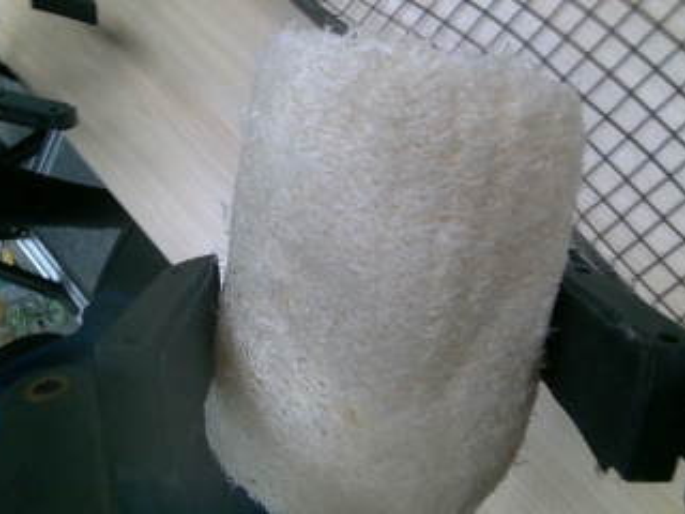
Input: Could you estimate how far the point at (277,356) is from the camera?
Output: Around 7.6 cm
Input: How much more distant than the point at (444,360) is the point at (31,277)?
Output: Around 126.8 cm
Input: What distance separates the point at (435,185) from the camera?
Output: Around 6.3 cm
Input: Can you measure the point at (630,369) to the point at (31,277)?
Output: Around 159.3 cm
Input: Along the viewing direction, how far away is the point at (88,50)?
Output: Around 35.3 cm
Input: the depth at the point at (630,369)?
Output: Around 6.9 cm
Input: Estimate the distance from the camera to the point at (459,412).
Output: Around 7.5 cm
